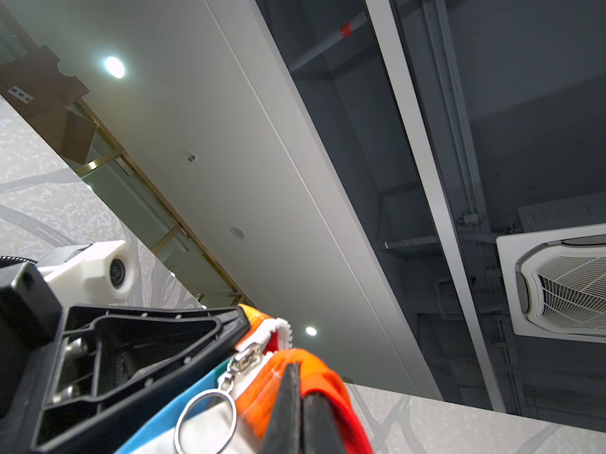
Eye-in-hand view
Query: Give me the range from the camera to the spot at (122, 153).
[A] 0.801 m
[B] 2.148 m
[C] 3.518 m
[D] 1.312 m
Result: [B] 2.148 m
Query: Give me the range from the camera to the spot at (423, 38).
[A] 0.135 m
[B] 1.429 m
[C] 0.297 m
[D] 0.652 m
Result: [B] 1.429 m
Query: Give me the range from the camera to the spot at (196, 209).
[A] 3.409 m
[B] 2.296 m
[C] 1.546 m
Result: [B] 2.296 m
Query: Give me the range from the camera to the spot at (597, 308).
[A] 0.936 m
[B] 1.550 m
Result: [B] 1.550 m
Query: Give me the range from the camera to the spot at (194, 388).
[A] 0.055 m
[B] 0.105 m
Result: [B] 0.105 m
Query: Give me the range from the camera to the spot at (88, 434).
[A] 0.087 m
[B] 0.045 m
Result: [A] 0.087 m
